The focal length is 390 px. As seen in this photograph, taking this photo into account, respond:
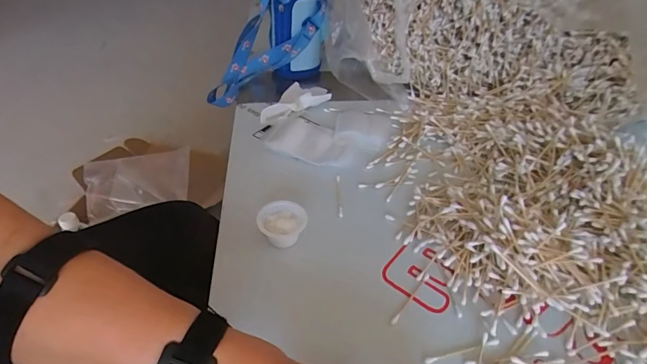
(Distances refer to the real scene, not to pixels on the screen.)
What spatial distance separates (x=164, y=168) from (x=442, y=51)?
744mm

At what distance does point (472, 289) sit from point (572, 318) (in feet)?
0.28

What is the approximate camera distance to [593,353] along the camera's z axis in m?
0.36

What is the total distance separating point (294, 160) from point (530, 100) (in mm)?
377

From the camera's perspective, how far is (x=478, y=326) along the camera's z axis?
0.38m

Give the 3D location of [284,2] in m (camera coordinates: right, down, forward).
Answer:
(-0.069, -0.313, 0.664)

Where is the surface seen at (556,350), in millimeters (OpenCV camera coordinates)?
(201, 146, 360)

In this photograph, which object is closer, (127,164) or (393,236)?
(393,236)

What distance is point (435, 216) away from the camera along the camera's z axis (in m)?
0.46

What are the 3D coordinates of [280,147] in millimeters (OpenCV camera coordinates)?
(-61, -49, 548)

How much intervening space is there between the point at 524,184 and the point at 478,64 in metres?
0.24

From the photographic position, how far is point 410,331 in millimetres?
369

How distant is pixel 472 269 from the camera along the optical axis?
0.41 metres

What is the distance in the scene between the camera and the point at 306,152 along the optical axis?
1.775 ft

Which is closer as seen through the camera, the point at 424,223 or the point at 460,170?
the point at 424,223

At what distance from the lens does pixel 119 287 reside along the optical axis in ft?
0.81

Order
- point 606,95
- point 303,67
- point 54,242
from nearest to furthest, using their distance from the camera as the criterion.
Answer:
point 54,242 < point 606,95 < point 303,67

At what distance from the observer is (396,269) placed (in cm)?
42.0

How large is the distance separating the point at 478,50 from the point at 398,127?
187mm

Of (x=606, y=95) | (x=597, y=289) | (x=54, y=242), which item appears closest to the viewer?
(x=54, y=242)

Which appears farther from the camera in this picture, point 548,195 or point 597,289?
point 548,195

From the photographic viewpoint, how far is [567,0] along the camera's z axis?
0.60m

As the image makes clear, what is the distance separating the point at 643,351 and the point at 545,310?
73 millimetres
